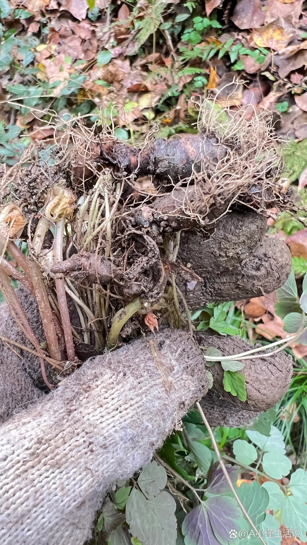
Measure the width of the knobby tuber at <164, 157> from the image.
around 1.6 centimeters
To pick up the green stem at <122, 320>, how wide is it across?
around 0.5 centimeters
Would you mind estimating how wide the fallen leaf at <273, 35> is?
around 2.7 centimeters
